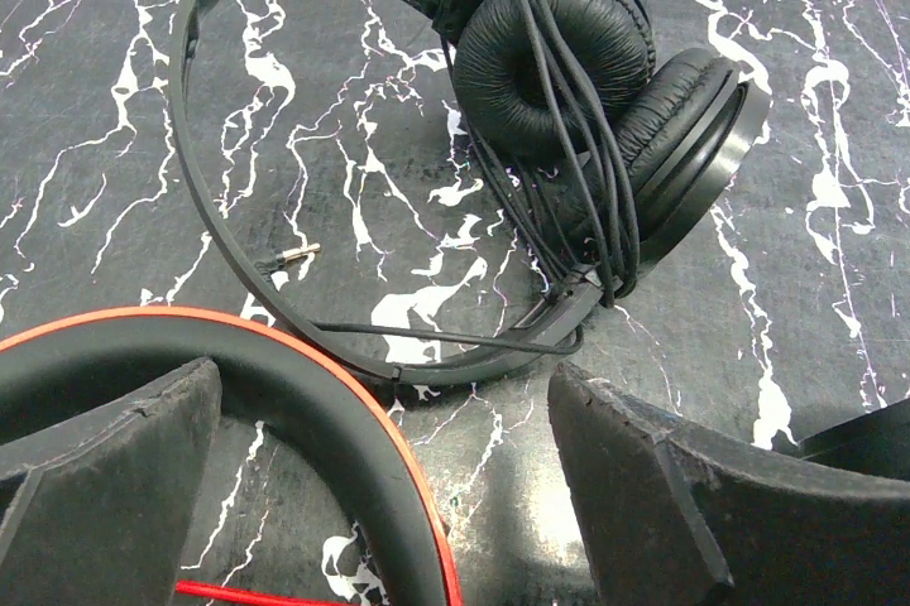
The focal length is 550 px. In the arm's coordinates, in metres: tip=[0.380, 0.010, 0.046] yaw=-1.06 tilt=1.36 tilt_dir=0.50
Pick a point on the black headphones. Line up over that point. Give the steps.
Black headphones: at (688, 114)
Where the gripper would land: (384, 381)
Gap right in the image ≈ 0.084 m
Gap up in the image ≈ 0.065 m
Image right, in the arm's axes = (cos(yaw), sin(yaw)) = (cos(-1.06), sin(-1.06)) = (0.489, -0.872)
Image up, in the arm's axes = (-sin(yaw), cos(yaw)) = (0.872, 0.489)
Move = gap right × image right + gap up × image up = 0.084 × (0.489, -0.872) + 0.065 × (0.872, 0.489) = (0.098, -0.041) m
Target = tip + move = (0.380, 0.010) + (0.098, -0.041) = (0.478, -0.031) m
Distance to move = √(0.098² + (-0.041)²) = 0.106 m
Lined up already (within 0.02 m)? 0.106 ≥ 0.02, so no
